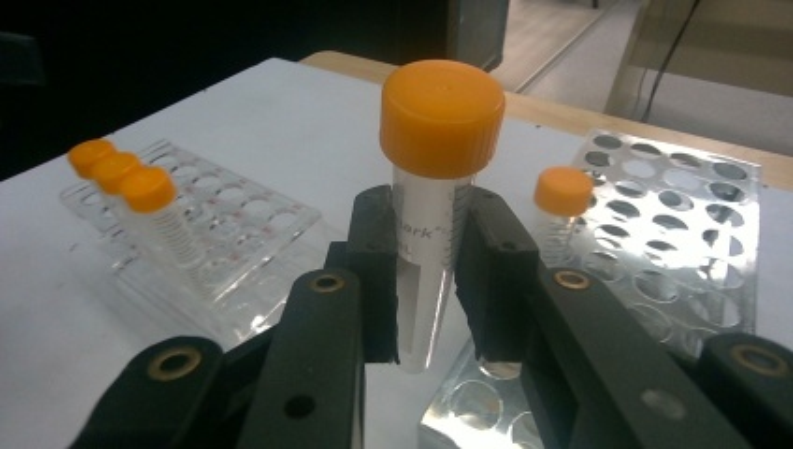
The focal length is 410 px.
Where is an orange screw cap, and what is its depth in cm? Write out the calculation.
Position in the image: (146, 184)
Edges: (125, 201), (168, 179)
Apparent size = √((168 - 125)² + (201 - 179)²) = 48 px
True size ≈ 2.0 cm
Depth = focal length × true size / apparent size = 410 × 2.0 / 48 = 17.1 cm
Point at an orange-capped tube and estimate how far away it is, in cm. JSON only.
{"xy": [442, 111], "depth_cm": 5.7}
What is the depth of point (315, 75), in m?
0.549
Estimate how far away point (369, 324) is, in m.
0.080
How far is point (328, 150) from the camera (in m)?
0.415
